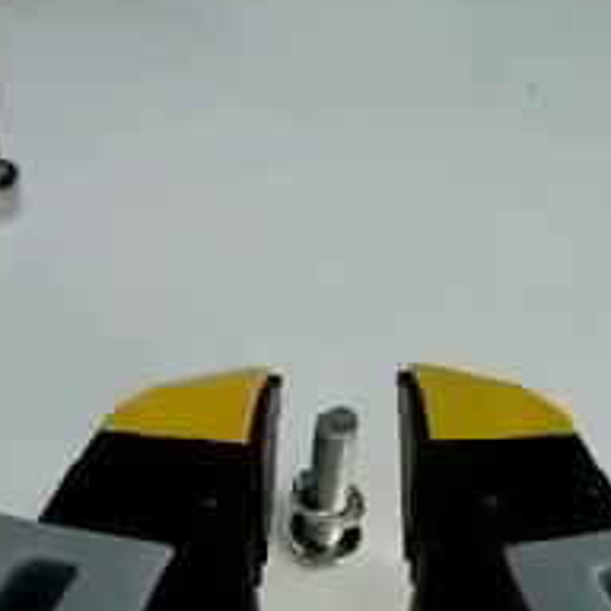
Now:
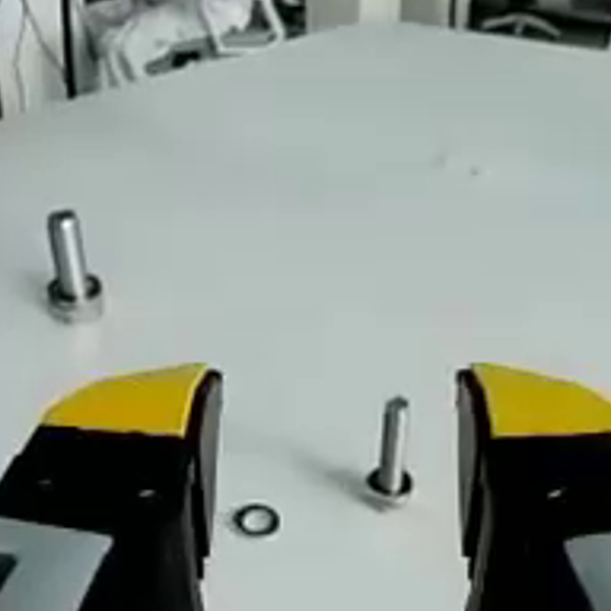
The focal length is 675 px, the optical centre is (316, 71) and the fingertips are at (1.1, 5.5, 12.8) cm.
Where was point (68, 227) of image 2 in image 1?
out of view
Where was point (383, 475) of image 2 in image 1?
[318, 494]
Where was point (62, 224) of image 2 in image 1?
out of view
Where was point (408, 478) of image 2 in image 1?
[356, 494]
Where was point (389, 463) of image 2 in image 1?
[327, 482]
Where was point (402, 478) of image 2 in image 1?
[348, 496]
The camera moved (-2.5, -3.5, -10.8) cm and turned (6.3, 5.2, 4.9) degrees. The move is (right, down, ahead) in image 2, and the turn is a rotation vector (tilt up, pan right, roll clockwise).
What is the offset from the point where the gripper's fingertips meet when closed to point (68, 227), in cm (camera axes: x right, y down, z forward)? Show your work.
Match in image 1: out of view, so can't triangulate
Depth by eye ≈ 34.5 cm
Right of the camera ≈ -13.6 cm
Down from the camera ≈ 8.5 cm
From the fingertips = (right, down, depth) - fingertips = (-13.6, 8.5, 34.5) - (1.1, 5.5, 12.8) = (-14.7, 3.0, 21.7) cm
Would closing now pinch that exact spot? no
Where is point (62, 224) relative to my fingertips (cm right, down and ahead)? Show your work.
Match in image 1: out of view, so can't triangulate
Depth by eye ≈ 34.3 cm
Right of the camera ≈ -13.9 cm
Down from the camera ≈ 8.3 cm
From the fingertips = (right, down, depth) - fingertips = (-13.9, 8.3, 34.3) - (1.1, 5.5, 12.8) = (-15.0, 2.8, 21.5) cm
Would closing now pinch that exact spot? no
